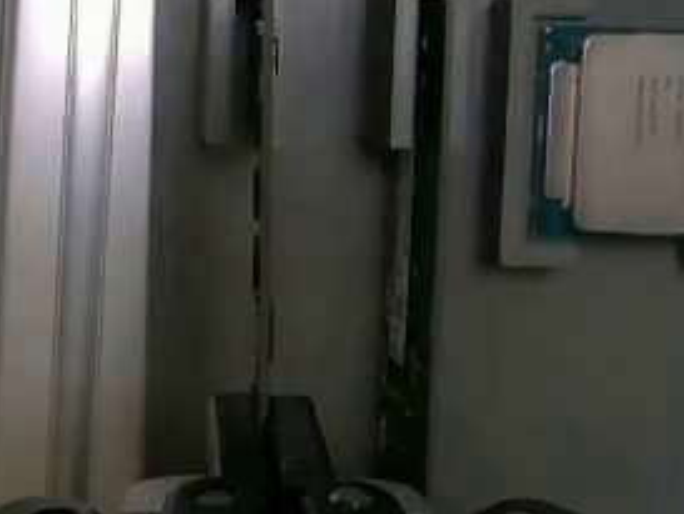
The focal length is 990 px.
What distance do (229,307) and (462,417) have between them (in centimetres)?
5.9

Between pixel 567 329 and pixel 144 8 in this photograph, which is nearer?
pixel 144 8

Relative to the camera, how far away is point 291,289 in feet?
0.714

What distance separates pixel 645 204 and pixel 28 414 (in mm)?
141

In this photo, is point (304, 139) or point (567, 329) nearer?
point (304, 139)

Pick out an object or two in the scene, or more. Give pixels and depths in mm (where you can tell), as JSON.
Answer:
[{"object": "ram", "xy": [264, 214]}, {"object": "grey holder", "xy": [637, 384], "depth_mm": 241}, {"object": "silver processor", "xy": [650, 131], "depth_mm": 216}]

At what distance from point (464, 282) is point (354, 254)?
1.02 inches

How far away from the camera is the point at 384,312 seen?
0.223m

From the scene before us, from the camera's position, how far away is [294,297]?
0.715ft

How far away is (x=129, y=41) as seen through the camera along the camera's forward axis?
20.8cm

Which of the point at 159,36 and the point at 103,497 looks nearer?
the point at 159,36

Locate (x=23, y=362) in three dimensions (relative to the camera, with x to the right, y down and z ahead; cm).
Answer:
(-7.1, 2.4, 21.6)

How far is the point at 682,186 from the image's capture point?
0.722 ft

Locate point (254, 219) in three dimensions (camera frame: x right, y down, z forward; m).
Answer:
(-0.019, -0.008, 0.211)

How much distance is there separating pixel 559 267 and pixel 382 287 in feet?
0.134

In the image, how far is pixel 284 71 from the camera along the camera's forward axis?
209 millimetres

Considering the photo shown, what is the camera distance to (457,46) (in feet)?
0.625

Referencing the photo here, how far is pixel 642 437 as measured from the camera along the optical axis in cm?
24.4
